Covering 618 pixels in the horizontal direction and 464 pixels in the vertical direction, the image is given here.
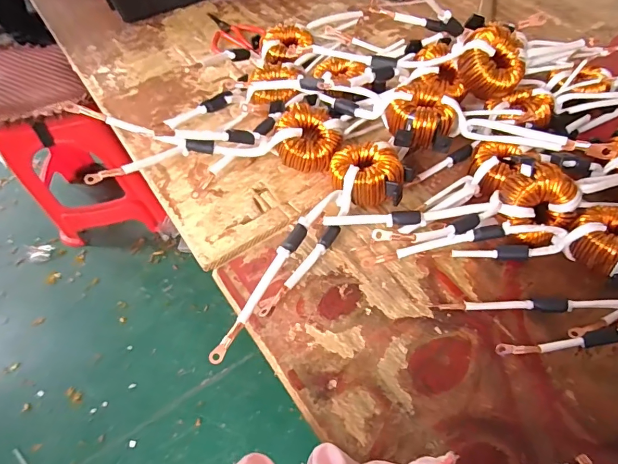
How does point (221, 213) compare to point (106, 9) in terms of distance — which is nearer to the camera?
point (221, 213)

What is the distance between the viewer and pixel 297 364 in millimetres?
374

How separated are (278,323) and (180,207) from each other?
0.639 feet

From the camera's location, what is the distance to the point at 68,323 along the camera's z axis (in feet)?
3.859

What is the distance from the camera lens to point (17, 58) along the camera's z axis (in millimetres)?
1121

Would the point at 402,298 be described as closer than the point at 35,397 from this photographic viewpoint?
Yes

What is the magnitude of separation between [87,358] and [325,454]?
3.336 feet

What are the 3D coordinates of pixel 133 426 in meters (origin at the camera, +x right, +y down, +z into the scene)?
(-0.413, 0.467, 0.999)

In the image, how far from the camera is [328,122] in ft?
1.596

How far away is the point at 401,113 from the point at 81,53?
0.542 meters

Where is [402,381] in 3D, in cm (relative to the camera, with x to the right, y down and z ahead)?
(8.6, 13.6, 35.5)

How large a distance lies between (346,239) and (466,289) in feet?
0.458

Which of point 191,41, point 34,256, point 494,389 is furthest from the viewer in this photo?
point 34,256

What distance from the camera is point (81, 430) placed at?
3.326ft

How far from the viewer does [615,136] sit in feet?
1.518

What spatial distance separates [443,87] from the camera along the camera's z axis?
1.606 ft

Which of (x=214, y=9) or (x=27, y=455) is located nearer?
(x=214, y=9)

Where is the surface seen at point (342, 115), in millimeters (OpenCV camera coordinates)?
(44, -143, 512)

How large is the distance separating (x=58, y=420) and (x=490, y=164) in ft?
3.712

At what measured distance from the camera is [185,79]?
2.094ft

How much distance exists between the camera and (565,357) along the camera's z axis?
350mm

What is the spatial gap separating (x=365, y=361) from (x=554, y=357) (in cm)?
17.8

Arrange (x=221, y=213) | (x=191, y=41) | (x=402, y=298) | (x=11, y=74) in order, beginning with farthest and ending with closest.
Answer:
(x=11, y=74), (x=191, y=41), (x=221, y=213), (x=402, y=298)
